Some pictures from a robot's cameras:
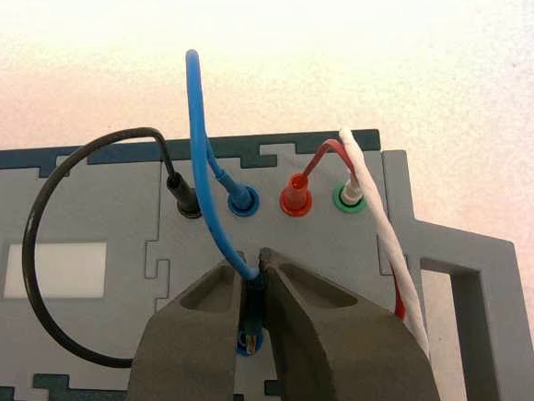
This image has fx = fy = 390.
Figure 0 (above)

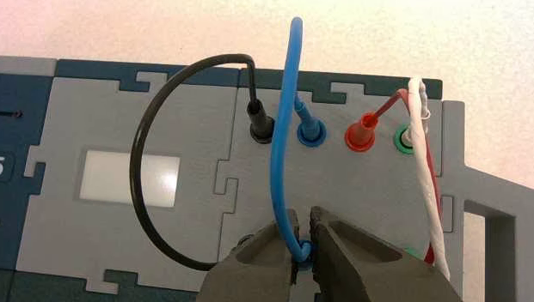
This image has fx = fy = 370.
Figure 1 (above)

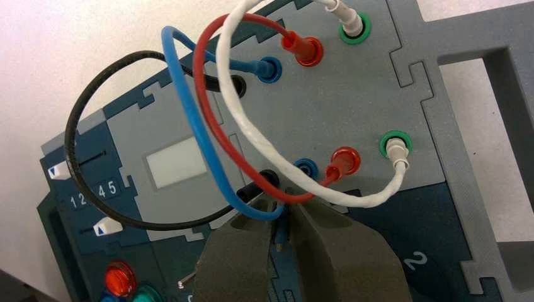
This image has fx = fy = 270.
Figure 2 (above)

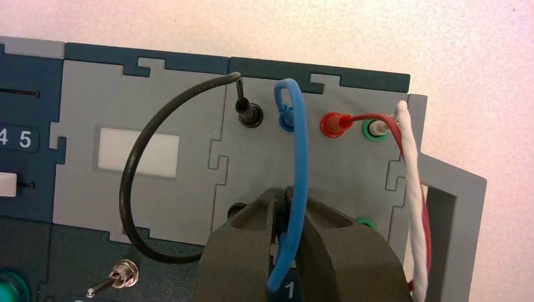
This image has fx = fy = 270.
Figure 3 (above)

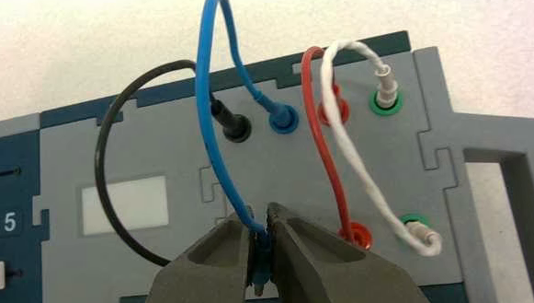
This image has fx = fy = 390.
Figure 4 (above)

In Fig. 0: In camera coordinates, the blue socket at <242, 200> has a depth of 16.2 centimetres.
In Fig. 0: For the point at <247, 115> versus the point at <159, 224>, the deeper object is the point at <247, 115>.
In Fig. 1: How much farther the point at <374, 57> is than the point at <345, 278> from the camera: 18.0 centimetres.
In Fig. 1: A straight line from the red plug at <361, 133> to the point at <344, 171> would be 2.4 centimetres long.
